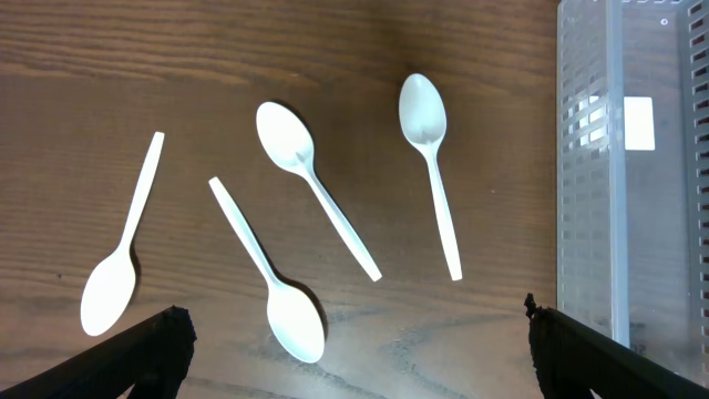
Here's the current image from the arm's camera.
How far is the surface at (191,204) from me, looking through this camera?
The z-distance from the camera to the surface at (191,204) is 30.2 centimetres.

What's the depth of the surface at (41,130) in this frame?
The depth of the surface at (41,130) is 31.1 centimetres.

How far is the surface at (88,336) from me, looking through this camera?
The camera is separated from the surface at (88,336) by 29.3 centimetres.

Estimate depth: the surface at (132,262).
The z-distance from the camera to the surface at (132,262) is 29.9 centimetres.

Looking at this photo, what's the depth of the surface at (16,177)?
From the viewpoint of this photo, the surface at (16,177) is 30.7 centimetres away.

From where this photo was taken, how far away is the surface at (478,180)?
The image puts the surface at (478,180) at a depth of 29.8 centimetres.

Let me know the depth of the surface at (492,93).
Measured from the camera, the surface at (492,93) is 30.5 centimetres away.

